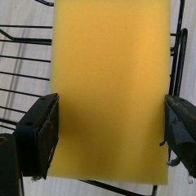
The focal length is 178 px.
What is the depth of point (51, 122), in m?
0.083
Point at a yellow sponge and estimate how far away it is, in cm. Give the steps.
Position in the image: (109, 91)
Edges: (51, 90), (167, 92)
Size in the image = √((167 - 51)² + (92 - 90)²) = 116 px
Actual size ≈ 6.4 cm
Distance = focal length · actual size / size in the image = 178 · 6.4 / 116 = 9.8 cm
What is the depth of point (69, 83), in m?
0.098
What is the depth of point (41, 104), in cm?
8.6
